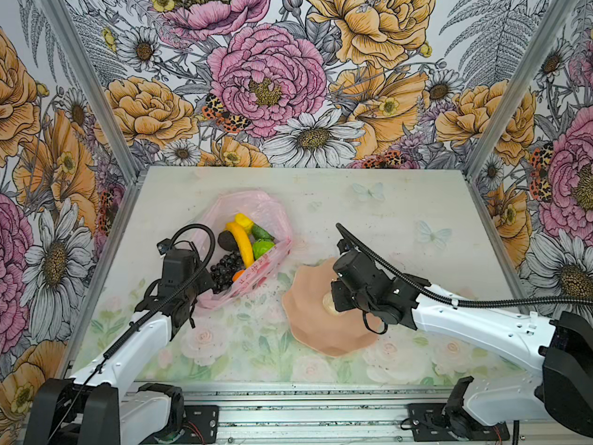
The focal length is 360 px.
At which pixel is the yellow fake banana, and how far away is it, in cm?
(243, 238), 98.7 cm
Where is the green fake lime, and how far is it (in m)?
(261, 247), 0.961 m
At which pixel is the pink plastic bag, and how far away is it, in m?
(251, 231), 1.033 m
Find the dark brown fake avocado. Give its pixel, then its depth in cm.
(226, 239), 99.5 cm
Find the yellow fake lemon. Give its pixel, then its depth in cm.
(240, 218), 103.6 cm
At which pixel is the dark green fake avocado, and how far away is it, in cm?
(259, 233), 100.9 cm
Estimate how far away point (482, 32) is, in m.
0.92
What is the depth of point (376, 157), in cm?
124.0
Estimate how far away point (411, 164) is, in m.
1.28
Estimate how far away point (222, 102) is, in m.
1.07
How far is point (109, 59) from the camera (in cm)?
96.6
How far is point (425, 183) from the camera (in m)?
1.21
